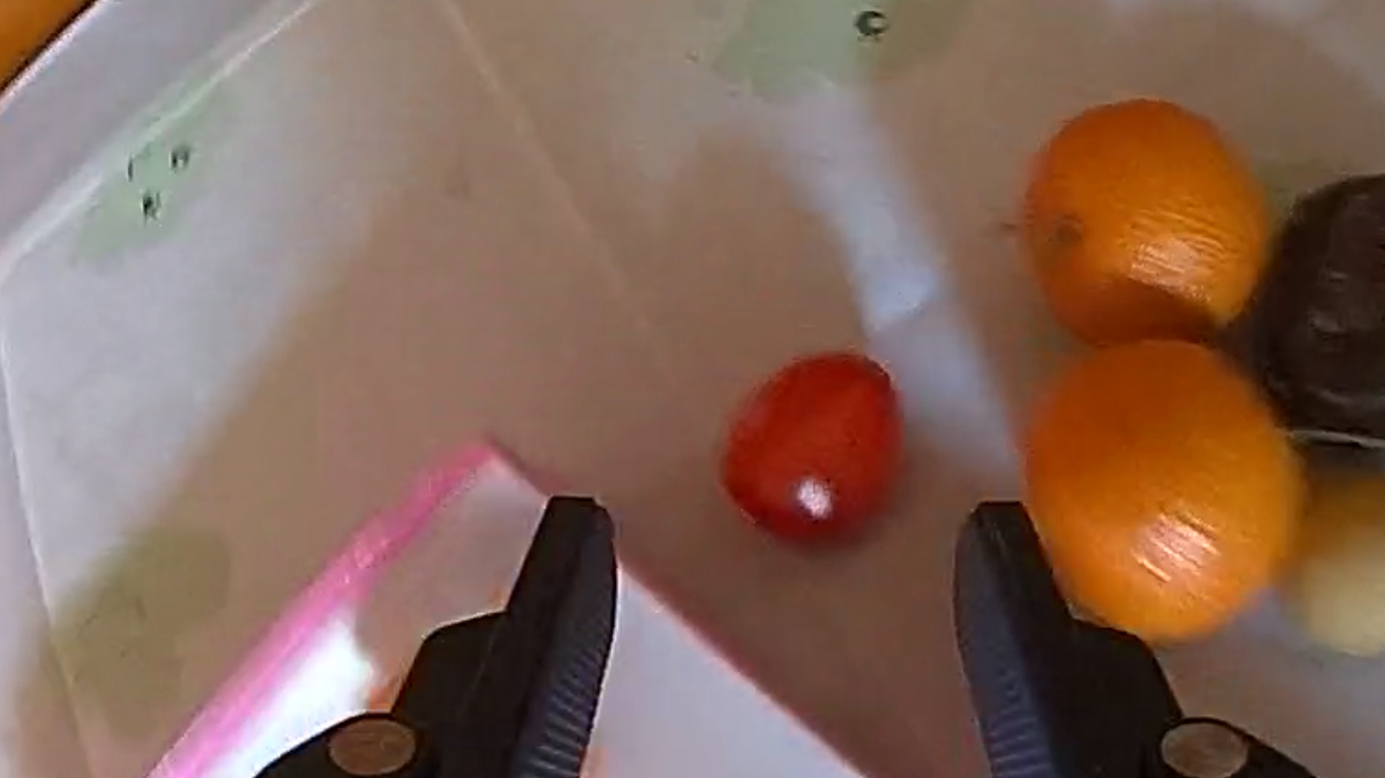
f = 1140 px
With pixel x growing to the right, is the x of the red tomato at <810, 455> minus the x of the small yellow fruit at <1367, 580> positive or negative?
=> negative
If you extend the line from the red tomato at <810, 455> through the small yellow fruit at <1367, 580> beyond the small yellow fruit at <1367, 580>, does it keep heading left or right horizontally?
=> right
Suppose the wrist-camera picture is spun 180 degrees. Of the small yellow fruit at <1367, 580> or the red tomato at <810, 455>, which ends up closer to the image's bottom?
=> the red tomato
If this photo were flipped upside down, would the red tomato at <810, 455> appear above the small yellow fruit at <1367, 580>?
=> no
